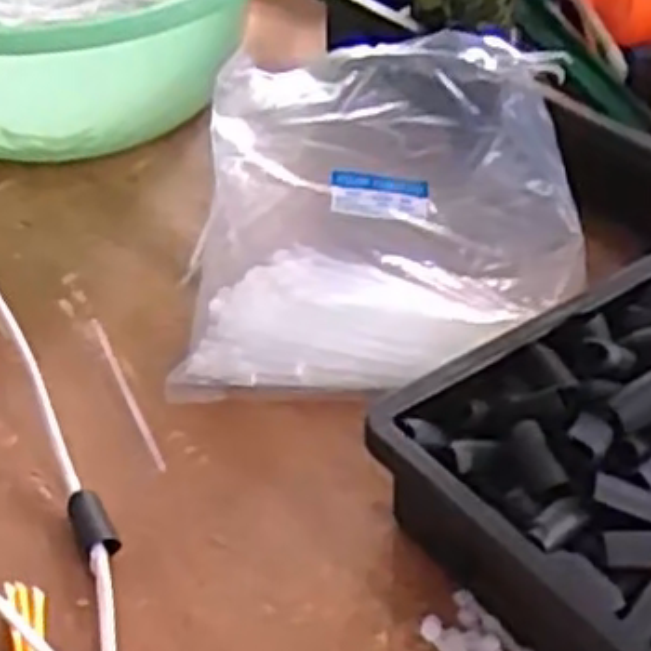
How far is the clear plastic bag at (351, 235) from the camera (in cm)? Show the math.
Edges: (193, 256), (584, 256)
True size ≈ 21.5 cm
Apparent size = 584 − 193 = 391 px
Focal length ≈ 1170 px
Distance = focal length × true size / apparent size = 1170 × 21.5 / 391 = 64.3 cm
